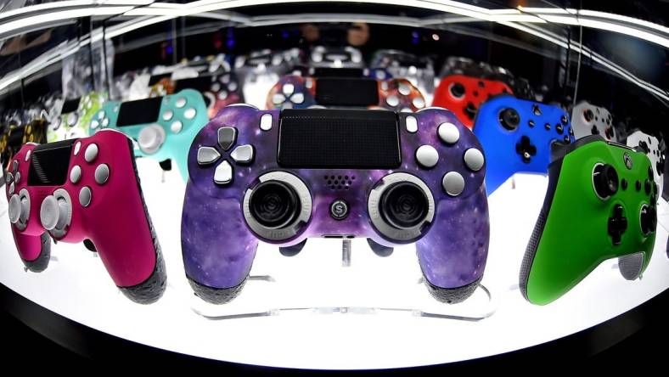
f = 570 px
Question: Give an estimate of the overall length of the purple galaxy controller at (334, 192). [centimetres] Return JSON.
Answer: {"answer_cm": 17.3}

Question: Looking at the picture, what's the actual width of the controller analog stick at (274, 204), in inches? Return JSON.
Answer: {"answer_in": 1.0}

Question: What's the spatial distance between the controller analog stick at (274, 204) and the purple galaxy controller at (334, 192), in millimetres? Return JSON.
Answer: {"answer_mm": 35}

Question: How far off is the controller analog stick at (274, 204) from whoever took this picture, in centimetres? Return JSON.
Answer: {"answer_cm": 32.4}

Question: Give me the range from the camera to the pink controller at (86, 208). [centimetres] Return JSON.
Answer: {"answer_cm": 34.2}

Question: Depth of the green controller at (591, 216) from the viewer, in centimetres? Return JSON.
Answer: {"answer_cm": 34.1}

